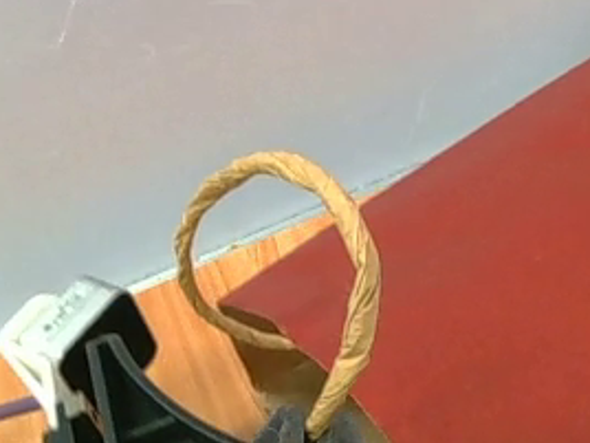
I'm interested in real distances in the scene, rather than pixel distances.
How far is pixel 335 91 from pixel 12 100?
18.8 cm

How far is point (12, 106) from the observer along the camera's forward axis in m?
0.483

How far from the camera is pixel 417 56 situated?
54.2cm

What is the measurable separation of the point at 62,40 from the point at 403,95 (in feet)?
0.690

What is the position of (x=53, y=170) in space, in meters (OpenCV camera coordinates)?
(-0.140, -0.028, 0.514)

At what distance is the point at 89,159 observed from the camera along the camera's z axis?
20.29 inches

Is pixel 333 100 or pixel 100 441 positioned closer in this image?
pixel 100 441

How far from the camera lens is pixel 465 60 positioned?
1.818 ft

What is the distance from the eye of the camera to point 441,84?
55.9 cm

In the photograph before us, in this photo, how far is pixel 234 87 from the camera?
51.6cm

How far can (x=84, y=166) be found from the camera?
518mm

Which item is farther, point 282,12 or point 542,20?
point 542,20

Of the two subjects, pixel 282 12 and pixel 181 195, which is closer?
pixel 282 12

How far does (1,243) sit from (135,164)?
0.095m

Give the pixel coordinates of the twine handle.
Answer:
[313, 258]

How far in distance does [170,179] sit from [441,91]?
0.182 m

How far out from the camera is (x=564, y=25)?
56.0 centimetres

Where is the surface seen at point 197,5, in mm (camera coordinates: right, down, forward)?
(-52, -115, 480)
